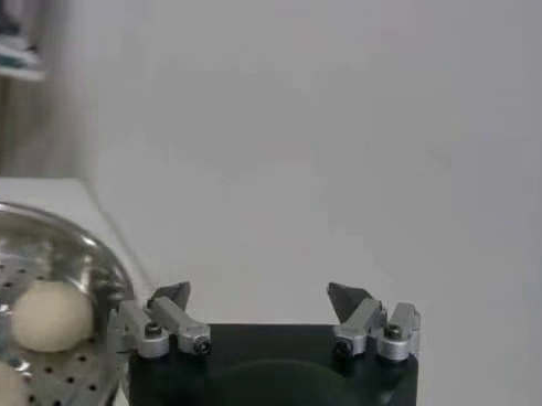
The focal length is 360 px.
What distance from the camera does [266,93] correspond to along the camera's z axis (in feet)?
1.578

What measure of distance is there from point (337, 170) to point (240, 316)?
260 millimetres

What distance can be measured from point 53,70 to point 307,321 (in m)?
1.019

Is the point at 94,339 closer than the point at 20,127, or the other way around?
the point at 94,339

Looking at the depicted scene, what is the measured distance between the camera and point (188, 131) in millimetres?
598

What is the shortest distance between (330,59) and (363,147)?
0.111 meters

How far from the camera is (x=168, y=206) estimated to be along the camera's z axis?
643mm

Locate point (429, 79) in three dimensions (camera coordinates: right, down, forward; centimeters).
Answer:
(14.8, -11.5, 35.0)

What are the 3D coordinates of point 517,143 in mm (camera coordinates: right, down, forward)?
(200, -48, 309)

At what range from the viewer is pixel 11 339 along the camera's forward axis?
1.092 feet

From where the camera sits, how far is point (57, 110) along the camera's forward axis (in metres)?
0.982

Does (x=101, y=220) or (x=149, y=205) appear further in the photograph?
(x=101, y=220)

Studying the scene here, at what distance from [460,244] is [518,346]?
0.092 meters

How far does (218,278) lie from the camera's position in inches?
21.95

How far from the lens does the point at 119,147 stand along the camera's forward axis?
0.754m

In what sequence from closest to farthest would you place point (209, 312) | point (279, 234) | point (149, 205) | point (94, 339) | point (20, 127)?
point (94, 339) < point (279, 234) < point (209, 312) < point (149, 205) < point (20, 127)

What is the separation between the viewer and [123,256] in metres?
0.706

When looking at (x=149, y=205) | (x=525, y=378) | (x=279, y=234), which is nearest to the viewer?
(x=525, y=378)

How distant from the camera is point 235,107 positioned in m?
0.520

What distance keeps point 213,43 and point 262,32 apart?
0.327ft

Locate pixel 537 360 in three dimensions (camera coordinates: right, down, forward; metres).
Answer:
(0.214, 0.127, 0.306)

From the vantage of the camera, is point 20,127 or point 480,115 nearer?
point 480,115

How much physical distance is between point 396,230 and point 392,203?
1.07 inches
